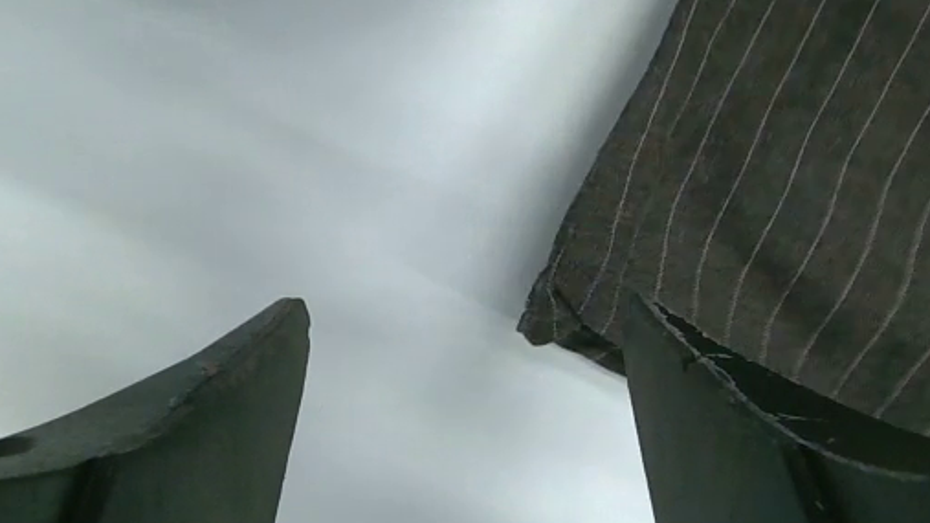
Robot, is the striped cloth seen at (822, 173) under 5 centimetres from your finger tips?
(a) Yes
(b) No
b
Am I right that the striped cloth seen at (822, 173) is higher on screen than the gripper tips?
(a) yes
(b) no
a
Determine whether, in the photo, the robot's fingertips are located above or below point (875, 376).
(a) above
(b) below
a
